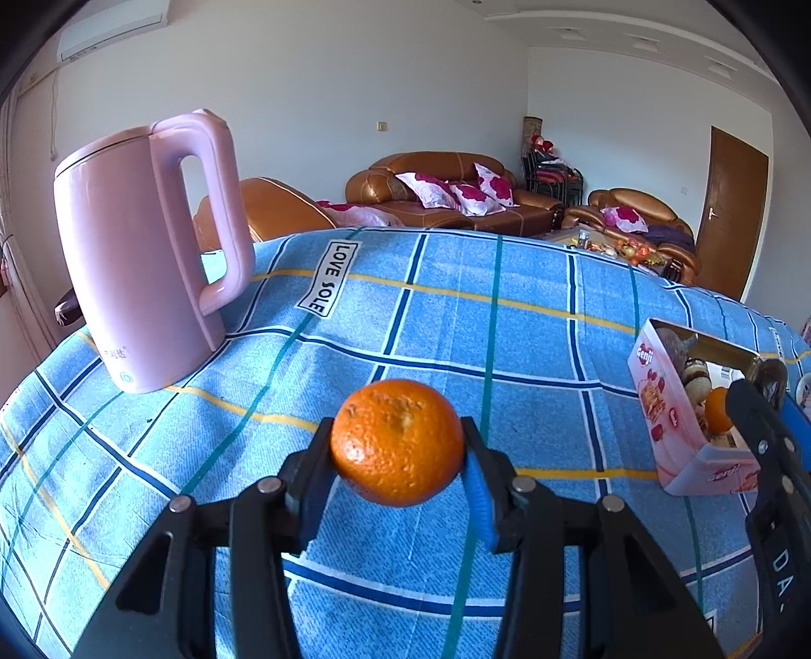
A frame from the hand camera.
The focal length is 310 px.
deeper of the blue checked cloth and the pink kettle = the blue checked cloth
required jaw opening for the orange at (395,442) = 4.2 cm
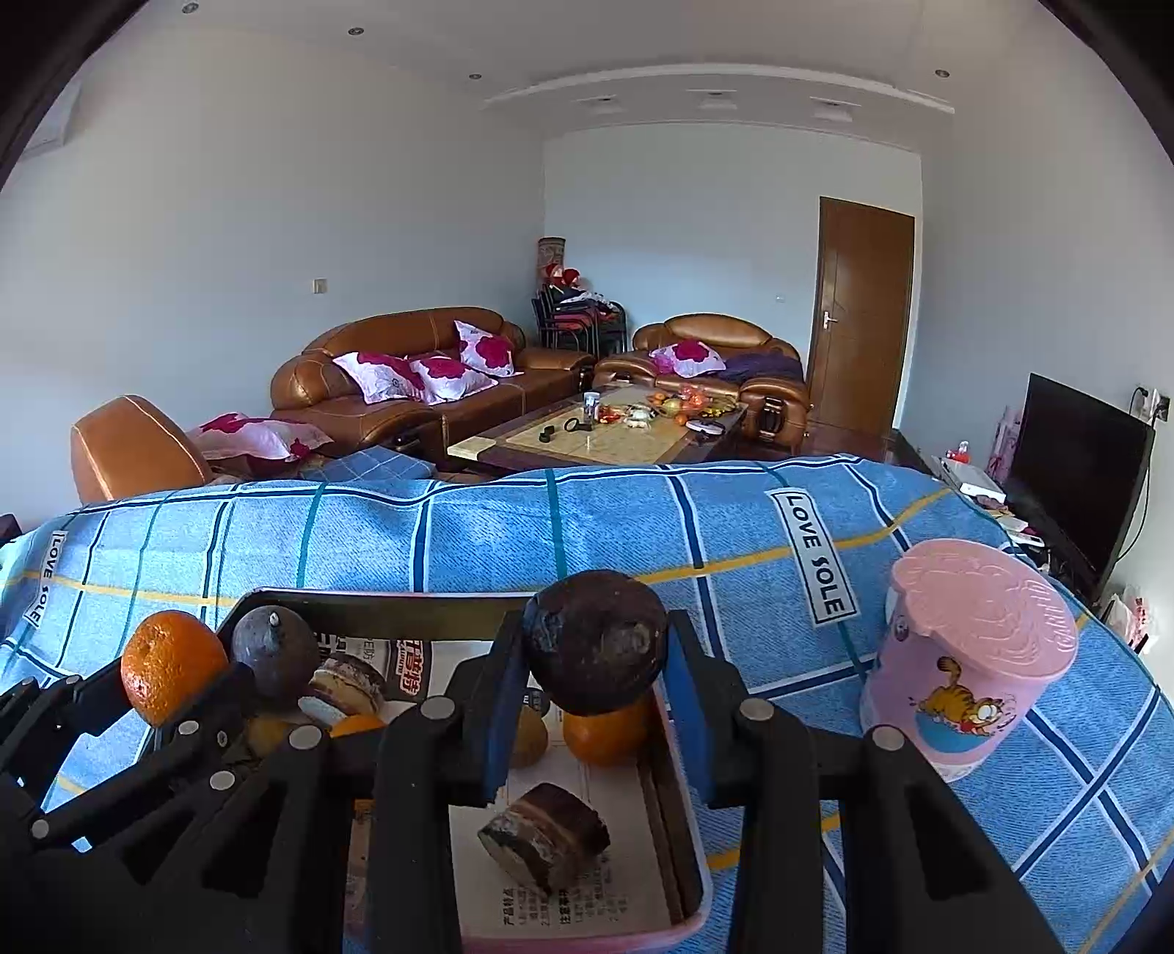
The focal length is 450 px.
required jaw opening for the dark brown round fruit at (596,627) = 3.6 cm
